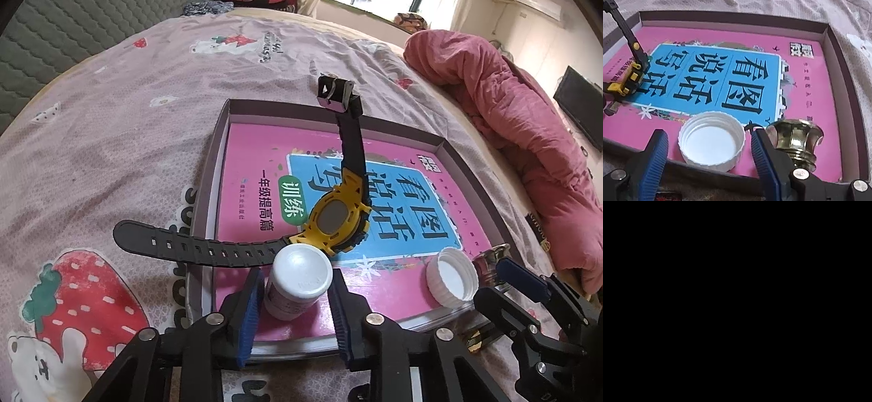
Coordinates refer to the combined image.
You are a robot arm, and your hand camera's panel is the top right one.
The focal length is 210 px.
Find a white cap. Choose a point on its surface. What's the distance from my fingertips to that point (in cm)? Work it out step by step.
Where the fingertips would meet: pixel (713, 138), depth ≈ 12.9 cm
White cap: pixel (712, 155), depth ≈ 14.6 cm
Forward = object depth - fingertip depth = 14.6 - 12.9 = 1.7 cm
Right of the fingertips ≈ -0.1 cm
Down from the fingertips ≈ 1.8 cm
Total distance = √(forward² + right² + down²) = √(1.7² + (-0.1)² + 1.8²) = 2.5 cm
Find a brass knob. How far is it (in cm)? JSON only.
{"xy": [797, 141], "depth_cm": 12.0}
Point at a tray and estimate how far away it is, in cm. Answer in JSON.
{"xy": [847, 80], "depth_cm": 17.5}
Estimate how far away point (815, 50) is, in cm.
25.2
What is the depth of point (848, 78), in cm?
17.5
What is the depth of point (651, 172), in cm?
8.4
